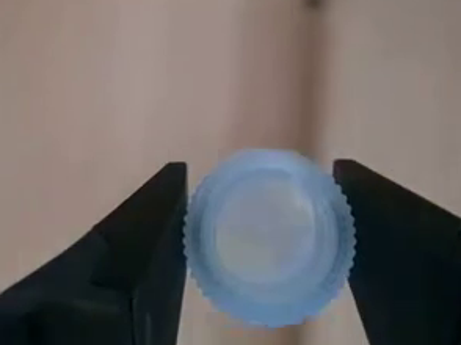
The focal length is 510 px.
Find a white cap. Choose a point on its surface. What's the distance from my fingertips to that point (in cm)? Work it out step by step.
Where the fingertips would meet: pixel (266, 189), depth: about 10.9 cm
White cap: pixel (268, 229), depth: about 8.7 cm
Ahead = object depth - fingertip depth = 8.7 - 10.9 = -2.2 cm
Right of the fingertips: about -0.2 cm
Down from the fingertips: about 0.3 cm
Straight-line distance = sqrt(ahead^2 + right^2 + down^2) = sqrt((-2.2)^2 + (-0.2)^2 + 0.3^2) = 2.2 cm
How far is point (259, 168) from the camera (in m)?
0.09
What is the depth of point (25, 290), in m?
0.06
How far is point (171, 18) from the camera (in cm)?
30.0
